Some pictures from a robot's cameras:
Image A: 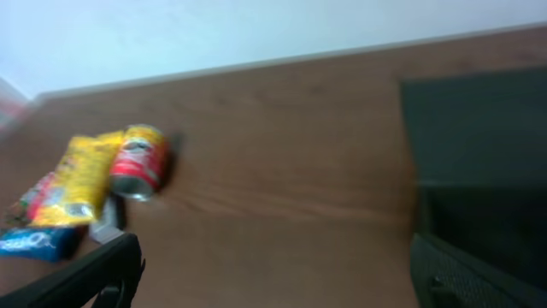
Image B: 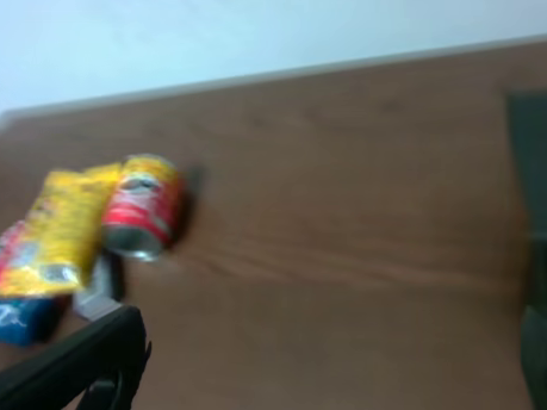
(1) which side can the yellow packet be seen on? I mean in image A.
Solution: left
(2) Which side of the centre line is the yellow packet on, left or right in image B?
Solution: left
